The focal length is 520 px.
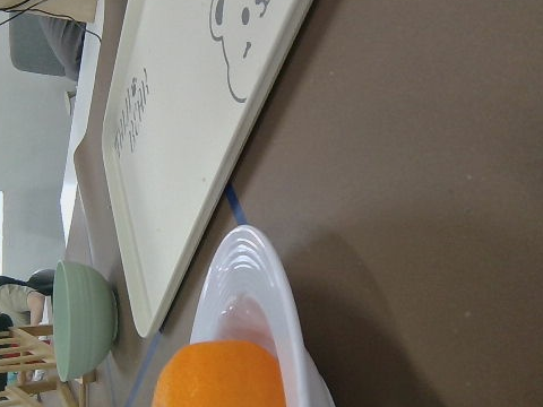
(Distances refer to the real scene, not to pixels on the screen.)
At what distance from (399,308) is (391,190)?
43 millimetres

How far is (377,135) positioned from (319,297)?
77 millimetres

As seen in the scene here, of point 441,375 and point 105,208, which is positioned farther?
point 105,208

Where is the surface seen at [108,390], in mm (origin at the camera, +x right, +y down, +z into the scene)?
(-195, 224, 617)

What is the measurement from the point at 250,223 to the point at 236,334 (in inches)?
2.82

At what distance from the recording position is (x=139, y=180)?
1.597 ft

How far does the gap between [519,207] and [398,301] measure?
2.29 inches

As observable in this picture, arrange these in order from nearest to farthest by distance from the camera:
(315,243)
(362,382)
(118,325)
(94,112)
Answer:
(362,382)
(315,243)
(118,325)
(94,112)

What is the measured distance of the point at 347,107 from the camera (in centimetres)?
21.7

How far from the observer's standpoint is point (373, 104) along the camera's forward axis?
20.3 centimetres

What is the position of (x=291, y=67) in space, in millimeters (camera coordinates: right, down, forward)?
(10, -67, 256)

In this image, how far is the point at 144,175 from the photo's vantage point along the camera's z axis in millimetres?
475

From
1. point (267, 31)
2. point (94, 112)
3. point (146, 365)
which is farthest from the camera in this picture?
point (94, 112)

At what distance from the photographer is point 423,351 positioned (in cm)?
17.9

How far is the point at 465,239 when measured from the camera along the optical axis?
16.5 cm

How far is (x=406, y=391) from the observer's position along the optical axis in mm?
186

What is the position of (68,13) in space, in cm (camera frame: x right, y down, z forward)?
(-47.3, -44.4, 120.3)

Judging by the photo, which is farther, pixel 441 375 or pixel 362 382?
pixel 362 382

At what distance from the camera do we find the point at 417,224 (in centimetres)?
18.3

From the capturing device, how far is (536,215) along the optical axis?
0.145 m

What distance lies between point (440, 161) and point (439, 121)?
1.3 centimetres

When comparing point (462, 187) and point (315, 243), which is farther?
point (315, 243)

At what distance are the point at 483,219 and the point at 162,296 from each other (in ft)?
0.921
